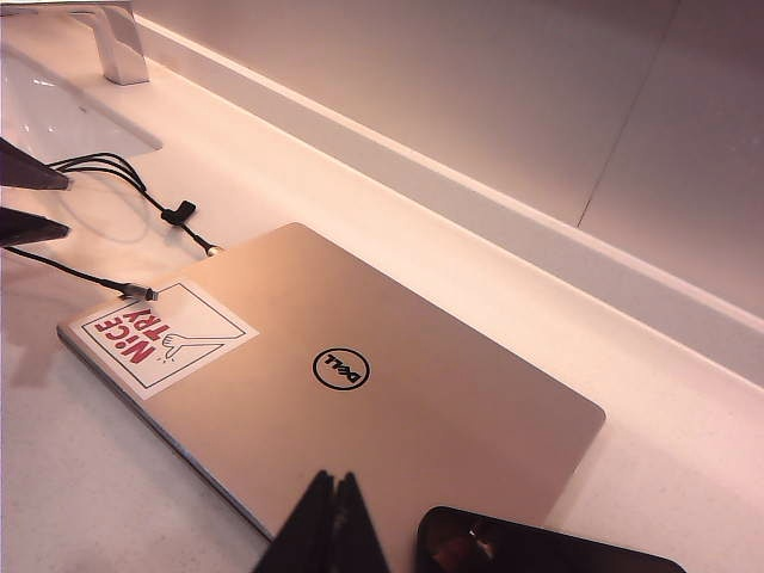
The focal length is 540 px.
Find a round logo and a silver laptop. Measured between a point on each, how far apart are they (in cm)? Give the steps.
Round logo: at (340, 369), depth ≈ 37.9 cm
Silver laptop: at (282, 363), depth ≈ 37.4 cm
Difference in the image plane ≈ 4.0 cm
Depth difference = 37.9 − 37.4 = 0.5 cm
Straight-line distance = √(difference in the image plane² + depth difference²) = √(4.0² + 0.5²) = 4.0 cm
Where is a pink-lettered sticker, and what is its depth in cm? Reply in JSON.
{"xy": [160, 340], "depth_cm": 37.1}
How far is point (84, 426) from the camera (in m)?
0.333
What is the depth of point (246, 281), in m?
0.437
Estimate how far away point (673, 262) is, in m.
0.499
